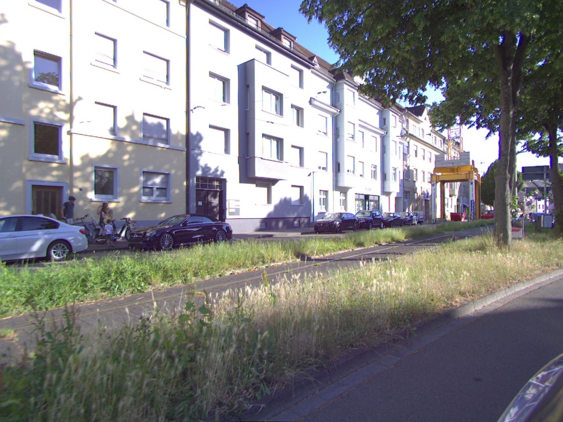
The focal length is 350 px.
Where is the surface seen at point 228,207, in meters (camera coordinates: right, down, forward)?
(-3.40, -0.21, 22.01)

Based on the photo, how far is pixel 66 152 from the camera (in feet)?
48.0

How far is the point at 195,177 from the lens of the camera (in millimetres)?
19951

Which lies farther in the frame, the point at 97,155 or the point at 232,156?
the point at 232,156

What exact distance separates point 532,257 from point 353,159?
2631 cm

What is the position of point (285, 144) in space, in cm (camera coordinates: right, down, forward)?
(28, -465, 2545)

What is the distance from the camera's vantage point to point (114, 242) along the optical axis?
48.6ft

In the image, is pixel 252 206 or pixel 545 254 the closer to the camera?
pixel 545 254

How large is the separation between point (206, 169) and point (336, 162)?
16.2m

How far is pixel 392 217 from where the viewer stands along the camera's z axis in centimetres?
3321

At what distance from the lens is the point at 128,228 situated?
15202 mm

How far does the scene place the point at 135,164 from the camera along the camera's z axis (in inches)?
675

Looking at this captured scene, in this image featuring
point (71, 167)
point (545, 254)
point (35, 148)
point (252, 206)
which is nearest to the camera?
point (545, 254)

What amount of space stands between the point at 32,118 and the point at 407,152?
149 feet

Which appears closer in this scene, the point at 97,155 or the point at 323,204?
the point at 97,155

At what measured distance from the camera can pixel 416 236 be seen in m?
20.0

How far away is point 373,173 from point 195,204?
26210 millimetres

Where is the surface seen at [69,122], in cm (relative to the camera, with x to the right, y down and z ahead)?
(-931, -376, 1475)

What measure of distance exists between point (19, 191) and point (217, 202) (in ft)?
34.9

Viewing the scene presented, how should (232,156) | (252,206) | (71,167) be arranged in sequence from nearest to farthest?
(71,167) → (232,156) → (252,206)

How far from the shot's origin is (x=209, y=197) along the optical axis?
69.8ft

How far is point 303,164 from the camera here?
29.0 m

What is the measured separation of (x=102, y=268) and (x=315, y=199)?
24891 millimetres
